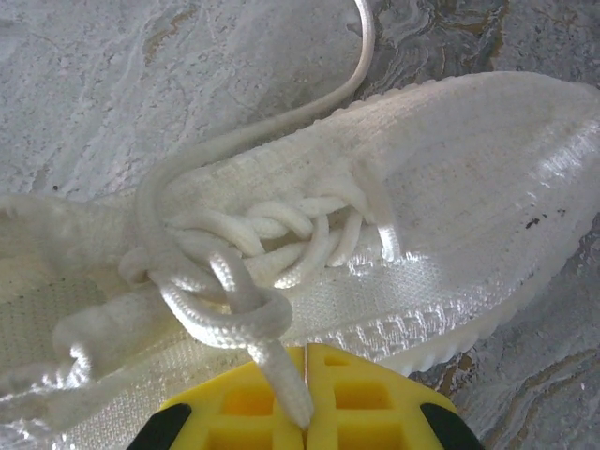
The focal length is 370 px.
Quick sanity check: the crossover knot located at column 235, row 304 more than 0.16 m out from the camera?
no
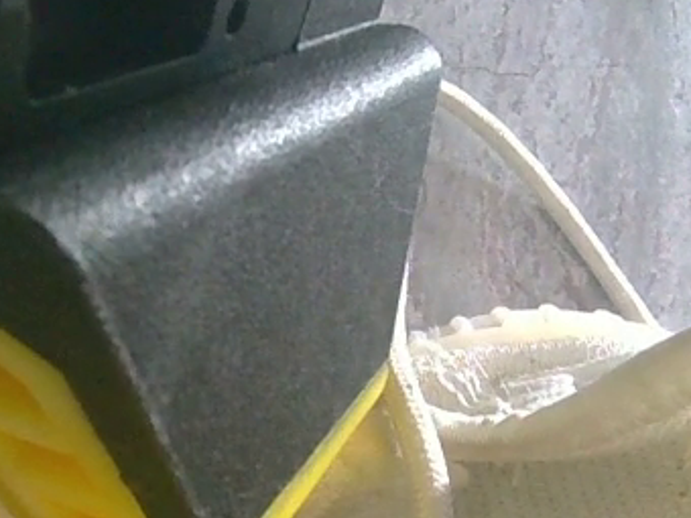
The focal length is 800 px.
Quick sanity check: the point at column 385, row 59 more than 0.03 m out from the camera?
yes
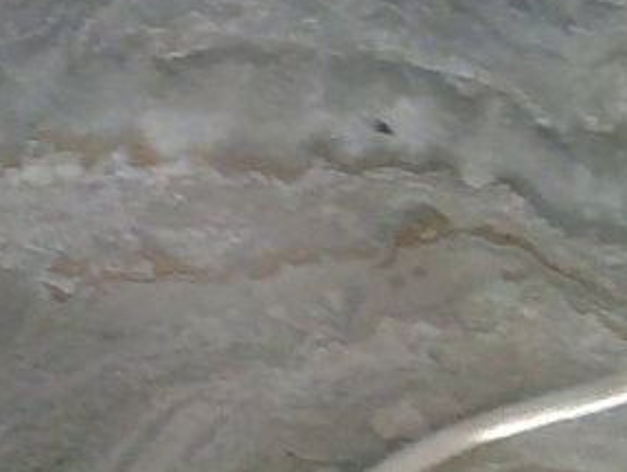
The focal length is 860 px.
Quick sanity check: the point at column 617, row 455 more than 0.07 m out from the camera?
yes
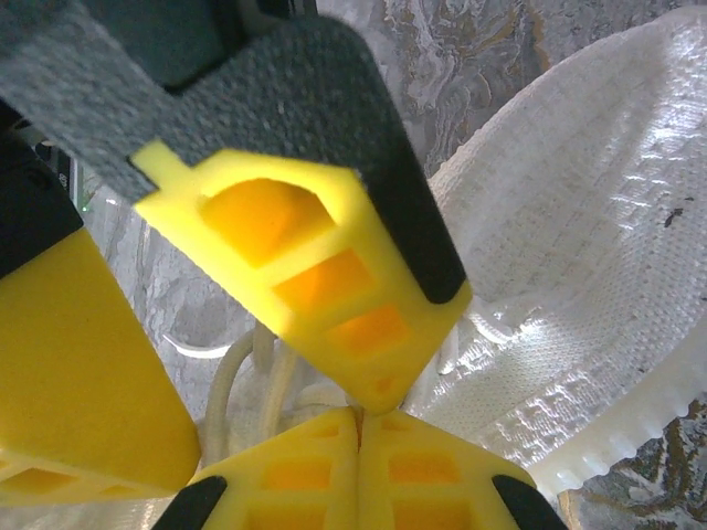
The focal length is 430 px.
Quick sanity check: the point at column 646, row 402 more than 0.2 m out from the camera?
no
